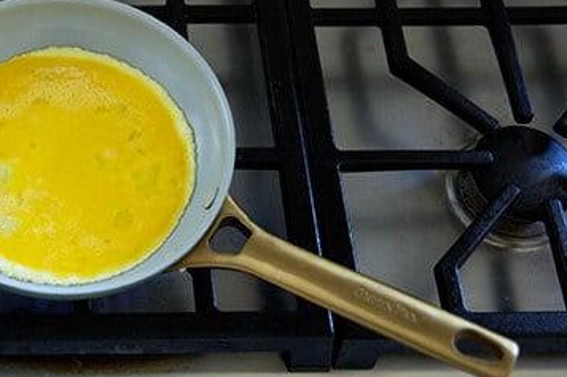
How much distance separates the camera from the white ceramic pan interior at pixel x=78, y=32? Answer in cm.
110.9

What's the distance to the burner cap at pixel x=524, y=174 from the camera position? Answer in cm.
108.3

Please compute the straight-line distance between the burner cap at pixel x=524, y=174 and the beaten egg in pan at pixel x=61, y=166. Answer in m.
0.327

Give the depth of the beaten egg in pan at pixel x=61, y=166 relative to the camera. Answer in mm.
1073

